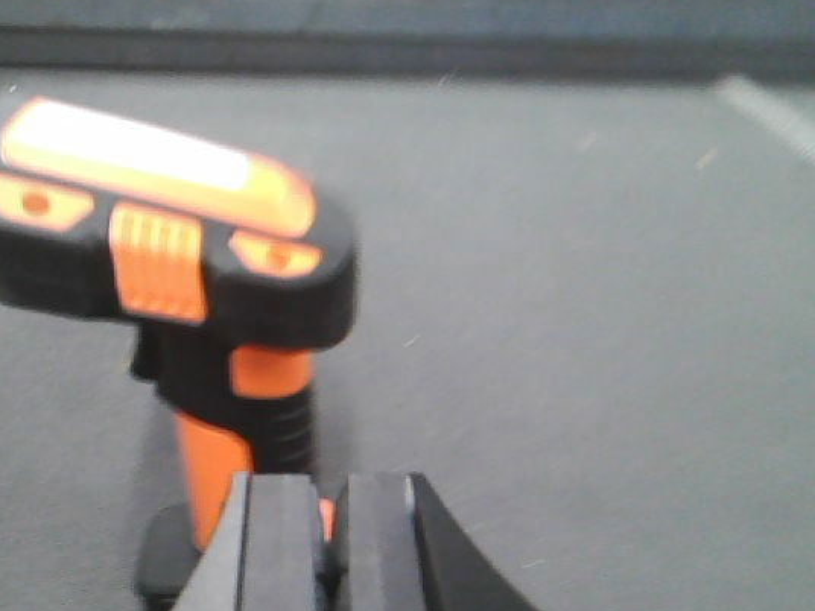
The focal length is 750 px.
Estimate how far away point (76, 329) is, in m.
0.428
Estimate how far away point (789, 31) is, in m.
0.758
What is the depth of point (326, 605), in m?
0.090
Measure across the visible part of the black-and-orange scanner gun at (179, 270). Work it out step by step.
Real size ≈ 12.6 cm
Edge pixels: (34, 98), (312, 428)
Apparent size = √((312 - 34)² + (428 - 98)²) = 431 px
